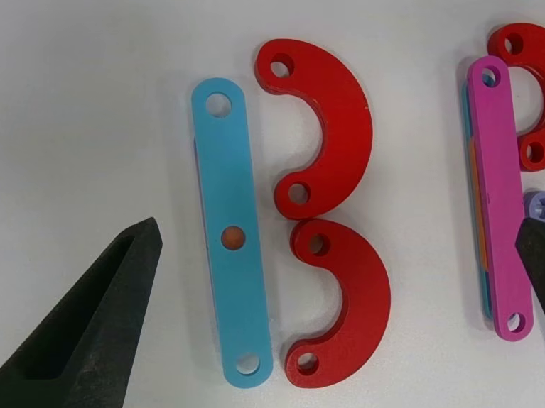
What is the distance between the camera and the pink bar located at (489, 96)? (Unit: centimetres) 20.2 cm, roughly.
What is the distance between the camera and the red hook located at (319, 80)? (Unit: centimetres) 18.6 cm, roughly.
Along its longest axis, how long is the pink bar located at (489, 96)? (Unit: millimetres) I'd put the pink bar located at (489, 96) at 130 mm.
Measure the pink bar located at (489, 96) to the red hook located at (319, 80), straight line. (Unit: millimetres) Somewhere around 78 mm.
